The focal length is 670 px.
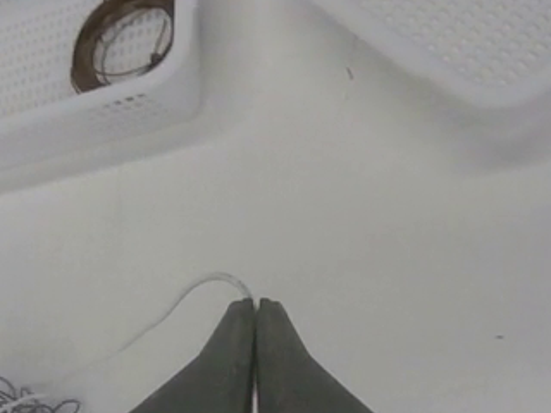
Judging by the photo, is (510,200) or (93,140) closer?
(510,200)

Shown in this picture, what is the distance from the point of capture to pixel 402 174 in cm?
50.1

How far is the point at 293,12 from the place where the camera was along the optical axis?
23.76 inches

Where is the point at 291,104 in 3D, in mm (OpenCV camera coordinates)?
(13, -86, 561)

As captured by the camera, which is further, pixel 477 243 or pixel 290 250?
pixel 290 250

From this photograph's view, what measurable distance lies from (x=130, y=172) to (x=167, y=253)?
0.093 meters

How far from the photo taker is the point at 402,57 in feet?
1.348

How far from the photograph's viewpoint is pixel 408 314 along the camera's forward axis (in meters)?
0.454

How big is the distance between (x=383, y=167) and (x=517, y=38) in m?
0.143

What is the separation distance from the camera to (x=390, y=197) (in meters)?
0.496

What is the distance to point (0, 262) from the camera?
589 millimetres

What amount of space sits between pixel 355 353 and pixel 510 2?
301 mm

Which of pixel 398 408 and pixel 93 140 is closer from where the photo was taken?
pixel 398 408

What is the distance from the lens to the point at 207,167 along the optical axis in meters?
0.560

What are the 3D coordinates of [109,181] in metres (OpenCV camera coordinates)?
(-0.148, -0.023, 0.588)

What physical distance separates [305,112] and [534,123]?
6.93 inches

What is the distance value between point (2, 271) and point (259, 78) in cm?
28.4

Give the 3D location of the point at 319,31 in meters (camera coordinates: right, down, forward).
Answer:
(0.037, -0.151, 0.585)

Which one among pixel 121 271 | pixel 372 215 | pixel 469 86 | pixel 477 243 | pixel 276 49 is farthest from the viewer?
pixel 276 49

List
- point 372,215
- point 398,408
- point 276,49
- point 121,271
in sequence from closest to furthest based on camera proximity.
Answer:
point 398,408
point 372,215
point 121,271
point 276,49

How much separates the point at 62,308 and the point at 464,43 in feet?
1.272

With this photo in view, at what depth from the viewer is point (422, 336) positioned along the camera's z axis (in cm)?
44.4

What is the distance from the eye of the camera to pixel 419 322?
44.9 centimetres
